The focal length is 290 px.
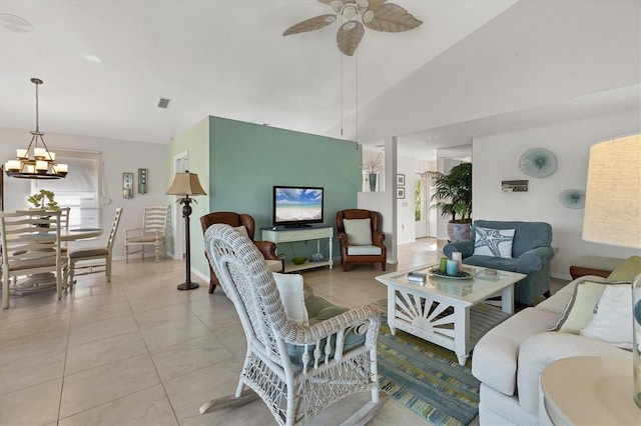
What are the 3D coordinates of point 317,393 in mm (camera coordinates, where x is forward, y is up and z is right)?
(1452, -904, -13)

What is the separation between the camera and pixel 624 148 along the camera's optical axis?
2.23 feet

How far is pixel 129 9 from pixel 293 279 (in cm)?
325

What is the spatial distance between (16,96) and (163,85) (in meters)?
2.01

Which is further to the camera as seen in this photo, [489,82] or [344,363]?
[489,82]

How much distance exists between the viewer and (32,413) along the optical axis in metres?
1.57

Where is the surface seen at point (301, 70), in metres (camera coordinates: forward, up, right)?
(4.32, 2.12, -0.28)

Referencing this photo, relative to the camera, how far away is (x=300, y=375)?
1309 millimetres

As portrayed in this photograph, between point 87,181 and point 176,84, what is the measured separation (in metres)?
2.84

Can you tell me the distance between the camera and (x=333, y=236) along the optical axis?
17.2 ft

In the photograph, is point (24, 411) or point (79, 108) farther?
point (79, 108)

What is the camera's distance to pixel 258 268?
114 cm

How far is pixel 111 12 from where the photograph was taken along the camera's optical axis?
2855 mm

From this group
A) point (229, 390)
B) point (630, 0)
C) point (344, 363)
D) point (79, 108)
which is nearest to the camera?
point (344, 363)

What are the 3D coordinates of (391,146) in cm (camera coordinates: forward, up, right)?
(520, 119, 126)

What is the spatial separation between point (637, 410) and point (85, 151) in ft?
23.0

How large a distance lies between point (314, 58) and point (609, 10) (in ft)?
10.7

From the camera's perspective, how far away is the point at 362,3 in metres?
2.66

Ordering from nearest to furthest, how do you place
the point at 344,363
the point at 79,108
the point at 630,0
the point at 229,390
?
the point at 344,363
the point at 229,390
the point at 630,0
the point at 79,108

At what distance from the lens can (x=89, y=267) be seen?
4.31 m

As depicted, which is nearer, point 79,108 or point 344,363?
point 344,363

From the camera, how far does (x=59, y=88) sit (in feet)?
12.9

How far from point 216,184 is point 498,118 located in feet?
12.9
